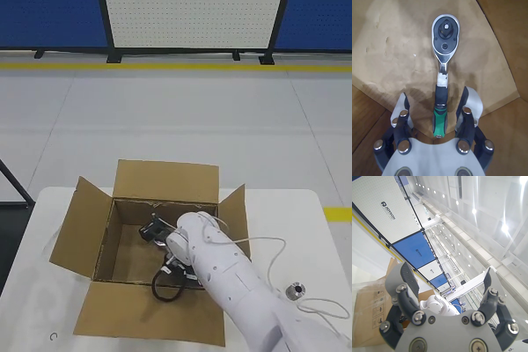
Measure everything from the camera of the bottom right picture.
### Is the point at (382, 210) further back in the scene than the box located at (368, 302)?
yes

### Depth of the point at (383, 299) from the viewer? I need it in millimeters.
315 mm

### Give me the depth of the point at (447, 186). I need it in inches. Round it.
220 in

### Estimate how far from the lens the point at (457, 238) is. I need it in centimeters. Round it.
717 cm

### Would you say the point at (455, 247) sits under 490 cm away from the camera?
no

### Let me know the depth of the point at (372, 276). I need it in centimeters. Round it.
52 cm

